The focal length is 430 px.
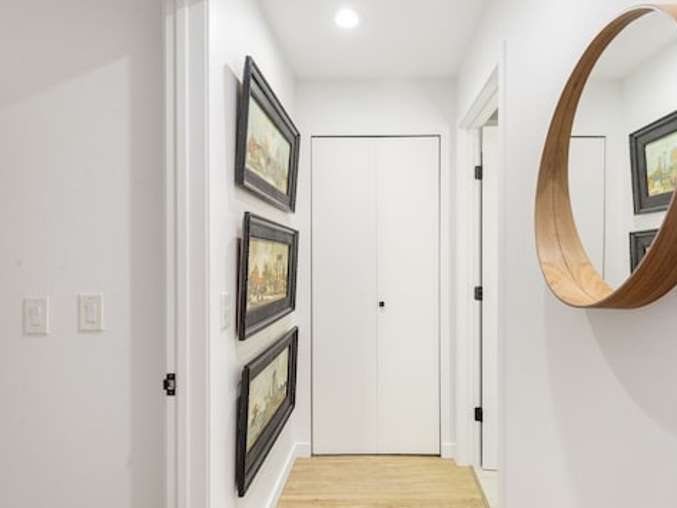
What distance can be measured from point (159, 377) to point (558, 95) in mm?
1514

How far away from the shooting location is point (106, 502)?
58.5 inches

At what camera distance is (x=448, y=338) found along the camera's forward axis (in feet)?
9.22

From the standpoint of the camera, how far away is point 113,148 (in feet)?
4.88

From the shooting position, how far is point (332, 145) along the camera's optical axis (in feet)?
9.47

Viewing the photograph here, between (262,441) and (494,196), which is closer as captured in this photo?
(262,441)

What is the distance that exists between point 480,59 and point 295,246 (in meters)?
1.42

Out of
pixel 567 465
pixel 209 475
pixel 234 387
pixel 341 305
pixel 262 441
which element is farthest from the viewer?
pixel 341 305

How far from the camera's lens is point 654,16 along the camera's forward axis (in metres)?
0.72

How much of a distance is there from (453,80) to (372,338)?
5.88 feet

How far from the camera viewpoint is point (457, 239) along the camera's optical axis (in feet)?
8.92

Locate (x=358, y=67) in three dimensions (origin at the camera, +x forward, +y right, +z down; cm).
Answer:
(271, 14, -116)

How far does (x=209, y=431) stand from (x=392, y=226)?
1.79 meters

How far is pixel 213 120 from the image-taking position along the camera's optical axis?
149cm

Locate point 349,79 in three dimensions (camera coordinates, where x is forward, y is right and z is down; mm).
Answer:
(2865, 86, -1155)

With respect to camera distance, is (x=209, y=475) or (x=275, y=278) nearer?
(x=209, y=475)

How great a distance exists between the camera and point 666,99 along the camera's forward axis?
2.31ft

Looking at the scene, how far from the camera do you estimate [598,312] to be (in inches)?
37.8

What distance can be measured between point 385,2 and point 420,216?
129cm

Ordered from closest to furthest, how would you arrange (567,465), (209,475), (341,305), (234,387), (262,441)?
(567,465)
(209,475)
(234,387)
(262,441)
(341,305)

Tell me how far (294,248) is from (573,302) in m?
1.77

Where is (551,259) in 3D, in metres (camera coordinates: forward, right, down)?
(1.10, 0.57, 0.01)

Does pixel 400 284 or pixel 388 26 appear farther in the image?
pixel 400 284
